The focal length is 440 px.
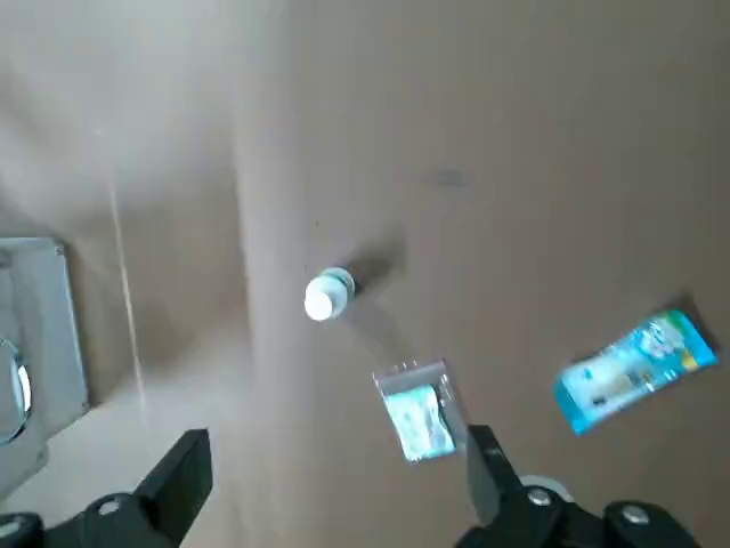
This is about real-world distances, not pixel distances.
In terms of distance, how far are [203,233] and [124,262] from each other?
4.64 inches

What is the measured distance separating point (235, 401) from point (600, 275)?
0.475 metres

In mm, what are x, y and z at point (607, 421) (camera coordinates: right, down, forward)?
(286, 173, 520)

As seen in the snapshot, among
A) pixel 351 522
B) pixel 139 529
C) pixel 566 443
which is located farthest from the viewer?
pixel 351 522

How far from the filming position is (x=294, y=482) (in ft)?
1.952

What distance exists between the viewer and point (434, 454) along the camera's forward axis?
1.832 ft

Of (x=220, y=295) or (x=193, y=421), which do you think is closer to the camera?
(x=220, y=295)

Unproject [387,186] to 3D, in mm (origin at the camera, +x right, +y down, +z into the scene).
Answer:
(24, -102, 505)

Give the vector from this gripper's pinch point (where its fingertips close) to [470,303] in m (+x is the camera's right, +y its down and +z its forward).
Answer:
(0.130, -0.023, 0.361)

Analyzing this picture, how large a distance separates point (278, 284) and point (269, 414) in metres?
0.177

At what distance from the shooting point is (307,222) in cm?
52.6

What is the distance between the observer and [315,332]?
0.551 meters

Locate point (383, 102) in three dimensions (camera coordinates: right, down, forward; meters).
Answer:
(0.019, -0.193, 0.488)

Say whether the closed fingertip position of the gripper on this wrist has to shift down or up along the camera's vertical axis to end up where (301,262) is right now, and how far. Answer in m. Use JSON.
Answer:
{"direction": "up", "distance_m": 0.072}

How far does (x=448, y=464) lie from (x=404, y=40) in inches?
19.86

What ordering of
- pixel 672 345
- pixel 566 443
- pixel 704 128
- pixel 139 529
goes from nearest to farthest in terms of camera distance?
pixel 139 529 < pixel 704 128 < pixel 672 345 < pixel 566 443

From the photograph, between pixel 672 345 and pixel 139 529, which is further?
pixel 672 345

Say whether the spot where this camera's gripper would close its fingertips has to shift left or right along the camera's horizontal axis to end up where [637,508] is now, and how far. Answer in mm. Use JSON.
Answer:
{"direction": "right", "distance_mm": 64}

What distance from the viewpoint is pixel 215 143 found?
1.715 feet

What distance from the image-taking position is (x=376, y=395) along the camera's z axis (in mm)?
555

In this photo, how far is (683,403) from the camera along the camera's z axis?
1.655 ft

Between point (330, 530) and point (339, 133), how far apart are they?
52.1 centimetres

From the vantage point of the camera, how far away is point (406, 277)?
0.522 m

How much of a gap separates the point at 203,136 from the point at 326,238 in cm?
19.0

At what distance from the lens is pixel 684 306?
48.5 cm

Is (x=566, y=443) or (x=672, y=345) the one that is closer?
(x=672, y=345)

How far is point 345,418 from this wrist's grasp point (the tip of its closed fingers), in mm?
431
